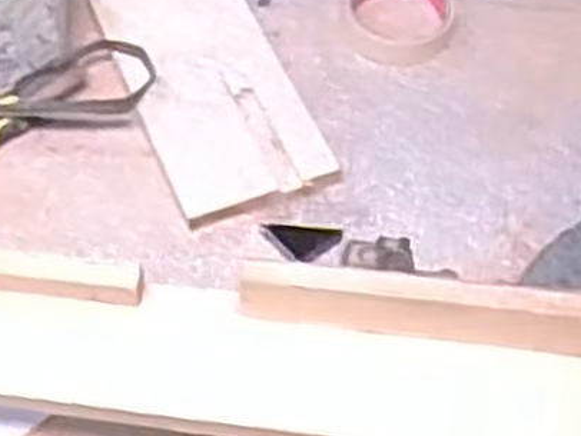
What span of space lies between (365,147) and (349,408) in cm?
24.7

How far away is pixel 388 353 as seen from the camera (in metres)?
0.627

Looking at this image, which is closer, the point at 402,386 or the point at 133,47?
the point at 402,386

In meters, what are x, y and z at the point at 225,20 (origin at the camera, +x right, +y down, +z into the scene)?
(-0.052, -0.158, 0.879)

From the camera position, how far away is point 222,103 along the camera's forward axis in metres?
0.820

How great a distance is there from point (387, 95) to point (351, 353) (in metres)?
0.285

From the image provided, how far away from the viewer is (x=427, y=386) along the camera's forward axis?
62.8 cm

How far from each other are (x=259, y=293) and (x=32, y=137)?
0.292m

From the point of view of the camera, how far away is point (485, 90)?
33.97 inches

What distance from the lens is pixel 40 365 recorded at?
679 millimetres

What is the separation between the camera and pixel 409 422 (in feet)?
2.080

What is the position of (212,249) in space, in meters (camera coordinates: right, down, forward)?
(-0.055, 0.022, 0.775)

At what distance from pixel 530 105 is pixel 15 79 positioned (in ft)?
1.298

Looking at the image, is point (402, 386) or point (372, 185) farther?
point (372, 185)

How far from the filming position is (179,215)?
30.76 inches

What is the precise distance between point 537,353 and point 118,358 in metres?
0.245

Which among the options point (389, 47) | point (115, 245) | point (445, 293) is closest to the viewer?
point (445, 293)

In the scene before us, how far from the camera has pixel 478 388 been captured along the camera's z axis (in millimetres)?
620

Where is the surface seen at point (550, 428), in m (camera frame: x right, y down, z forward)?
(0.138, 0.113, 0.610)

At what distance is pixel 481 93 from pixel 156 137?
25.3 cm

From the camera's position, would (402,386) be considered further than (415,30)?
No

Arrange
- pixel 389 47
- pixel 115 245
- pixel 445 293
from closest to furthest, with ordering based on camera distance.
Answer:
1. pixel 445 293
2. pixel 115 245
3. pixel 389 47

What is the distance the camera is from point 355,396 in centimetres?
63.9
